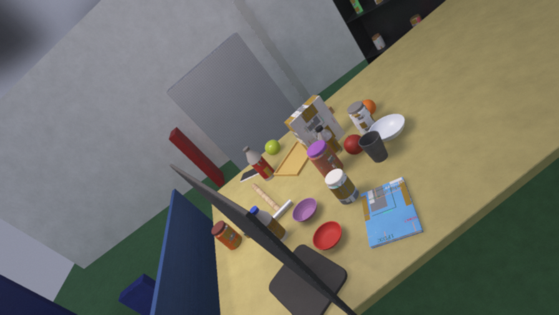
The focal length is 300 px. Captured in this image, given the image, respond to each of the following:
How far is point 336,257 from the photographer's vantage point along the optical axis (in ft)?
2.674

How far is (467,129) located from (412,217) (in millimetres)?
326

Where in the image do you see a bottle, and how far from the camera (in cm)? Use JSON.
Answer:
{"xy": [270, 223], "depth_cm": 96.3}

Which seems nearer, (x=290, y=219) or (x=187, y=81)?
(x=290, y=219)

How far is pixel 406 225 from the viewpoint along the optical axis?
739 mm

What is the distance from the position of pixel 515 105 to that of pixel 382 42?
162.0cm

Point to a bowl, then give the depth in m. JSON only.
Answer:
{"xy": [304, 210], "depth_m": 1.041}

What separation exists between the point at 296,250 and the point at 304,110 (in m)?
0.526

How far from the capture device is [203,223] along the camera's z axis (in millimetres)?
1590

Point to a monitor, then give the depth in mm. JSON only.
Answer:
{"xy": [285, 279], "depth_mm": 861}

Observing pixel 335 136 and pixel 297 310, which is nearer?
pixel 297 310

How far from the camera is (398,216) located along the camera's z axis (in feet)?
2.535

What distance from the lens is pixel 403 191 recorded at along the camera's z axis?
82.1cm

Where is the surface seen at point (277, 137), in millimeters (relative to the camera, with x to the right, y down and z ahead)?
(-18, -171, 2509)

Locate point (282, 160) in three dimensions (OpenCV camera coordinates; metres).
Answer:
(0.016, 0.013, 1.398)

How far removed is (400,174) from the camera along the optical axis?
0.889 meters

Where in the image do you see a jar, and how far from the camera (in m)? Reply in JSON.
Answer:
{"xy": [226, 235], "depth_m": 1.105}

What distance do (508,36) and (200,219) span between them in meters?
1.541

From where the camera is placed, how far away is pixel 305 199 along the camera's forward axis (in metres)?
1.042

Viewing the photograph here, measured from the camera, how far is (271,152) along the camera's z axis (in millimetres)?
1480

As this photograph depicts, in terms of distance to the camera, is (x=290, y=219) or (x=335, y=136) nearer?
(x=290, y=219)
